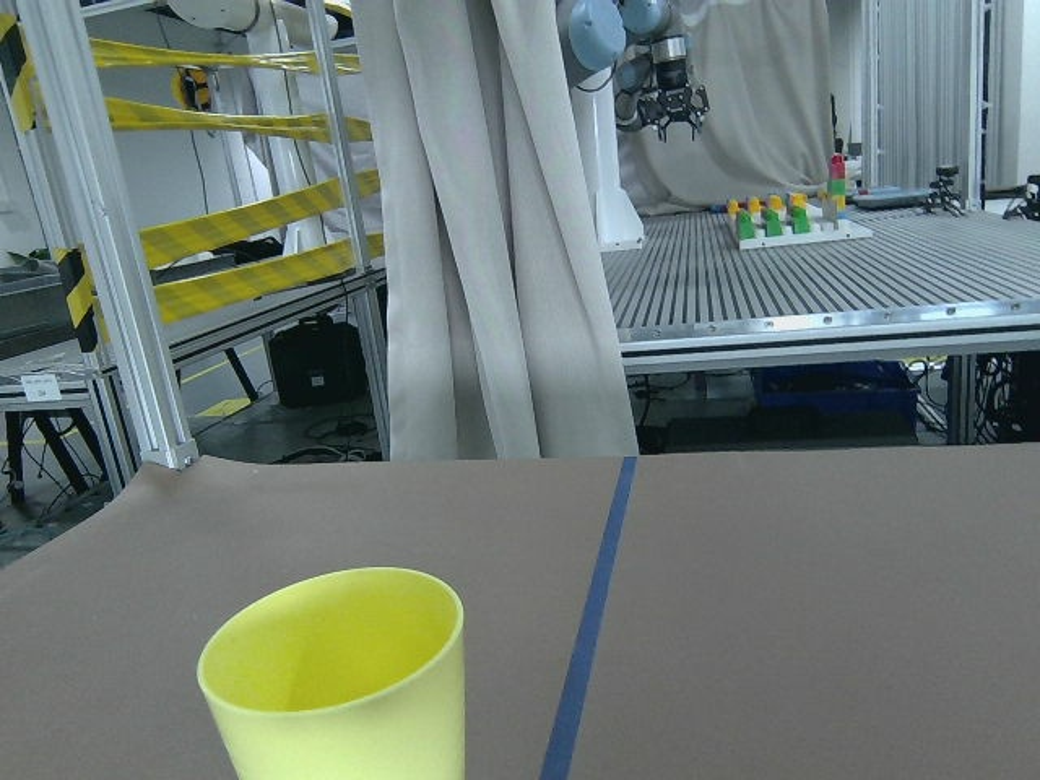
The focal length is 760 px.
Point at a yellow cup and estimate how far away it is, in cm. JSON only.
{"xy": [333, 678], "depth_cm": 26.3}
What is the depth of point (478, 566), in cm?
43.7
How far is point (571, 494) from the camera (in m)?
0.517
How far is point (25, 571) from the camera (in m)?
0.501
